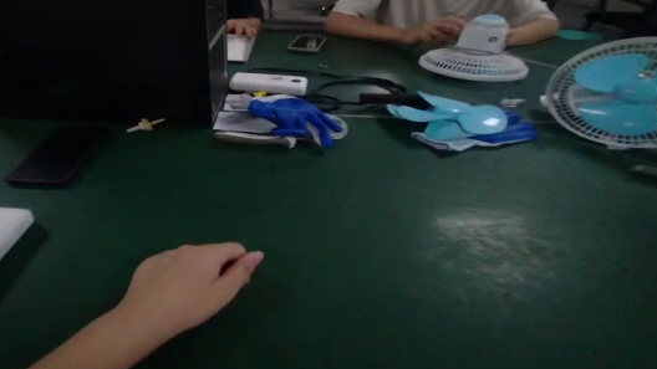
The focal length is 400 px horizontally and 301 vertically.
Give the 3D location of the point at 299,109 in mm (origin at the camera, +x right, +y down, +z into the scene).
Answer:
(-44, -151, 591)

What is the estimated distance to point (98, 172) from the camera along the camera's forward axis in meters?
0.483

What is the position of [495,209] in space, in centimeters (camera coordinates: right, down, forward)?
(19.5, 3.4, 54.2)

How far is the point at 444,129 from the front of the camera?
65.9cm

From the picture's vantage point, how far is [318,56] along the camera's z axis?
36.85 inches

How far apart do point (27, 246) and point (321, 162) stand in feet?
1.224

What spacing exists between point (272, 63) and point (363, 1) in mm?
496

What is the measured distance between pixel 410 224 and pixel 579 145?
0.384m

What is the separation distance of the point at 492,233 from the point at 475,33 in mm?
629

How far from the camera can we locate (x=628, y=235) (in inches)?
20.47

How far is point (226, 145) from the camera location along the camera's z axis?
56.6 centimetres

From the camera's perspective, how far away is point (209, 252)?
35.1cm

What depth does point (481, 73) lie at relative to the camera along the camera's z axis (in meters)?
0.876

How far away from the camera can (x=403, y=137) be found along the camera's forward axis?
0.642m

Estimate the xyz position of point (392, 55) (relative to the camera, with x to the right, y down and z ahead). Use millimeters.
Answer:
(163, -439, 1002)

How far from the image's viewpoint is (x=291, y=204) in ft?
1.629

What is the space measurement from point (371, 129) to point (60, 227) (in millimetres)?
468
